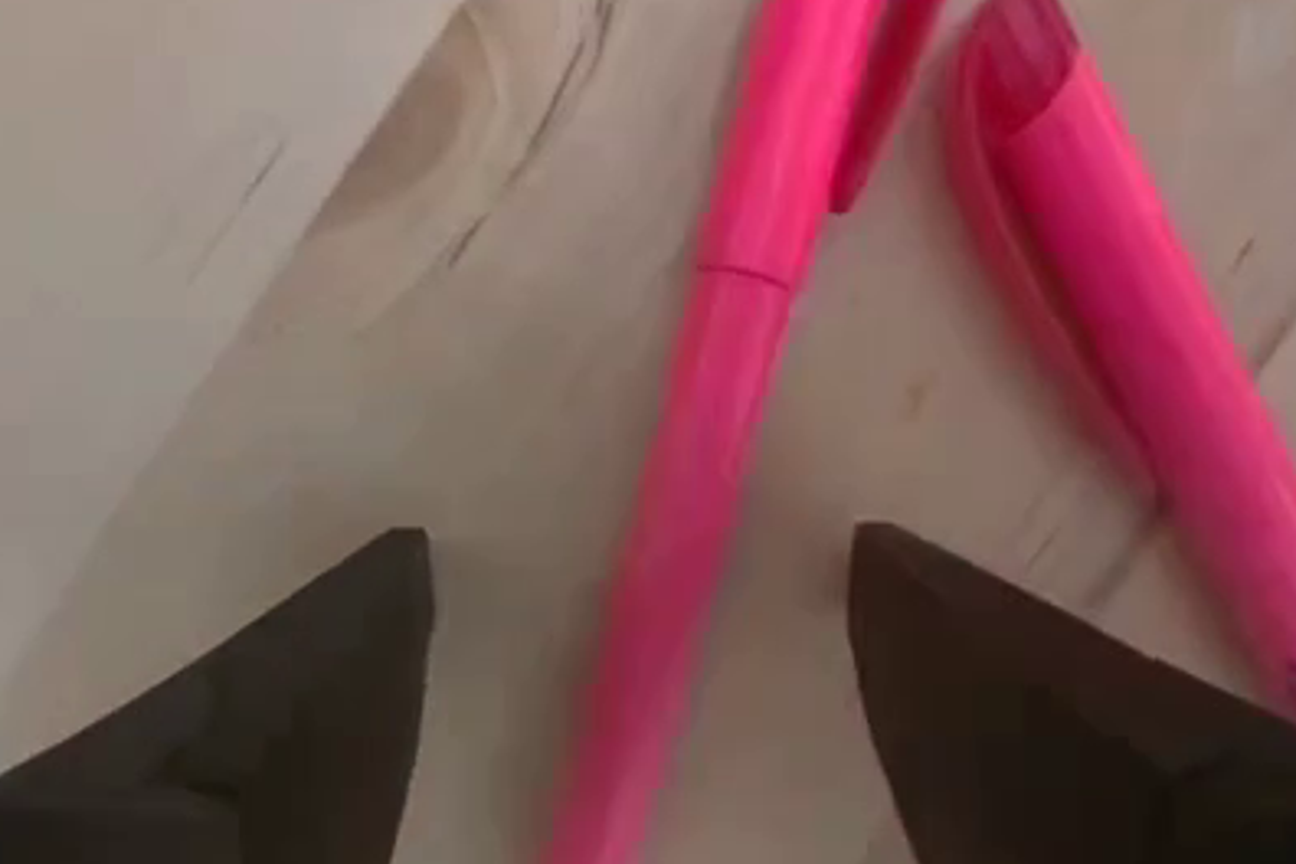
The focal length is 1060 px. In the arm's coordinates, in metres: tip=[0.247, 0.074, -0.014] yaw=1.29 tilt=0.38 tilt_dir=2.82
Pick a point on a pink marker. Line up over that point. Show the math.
Pink marker: pixel (724, 417)
Where the gripper would land: (646, 570)
Offset right in the picture: about 0.007 m
Offset up in the picture: about 0.016 m
Picture right, in the arm's axes = (cos(yaw), sin(yaw)) = (cos(1.29), sin(1.29)) = (0.277, 0.961)
Picture up, in the arm's axes = (-sin(yaw), cos(yaw)) = (-0.961, 0.277)
Move = offset right * picture right + offset up * picture up = 0.007 * (0.277, 0.961) + 0.016 * (-0.961, 0.277) = (-0.013, 0.011) m
Target = tip + move = (0.247, 0.074) + (-0.013, 0.011) = (0.234, 0.085) m
Length of the move = sqrt((-0.013)^2 + 0.011^2) = 0.017 m
Lined up already (within 0.02 m)? 0.017 < 0.02, so yes
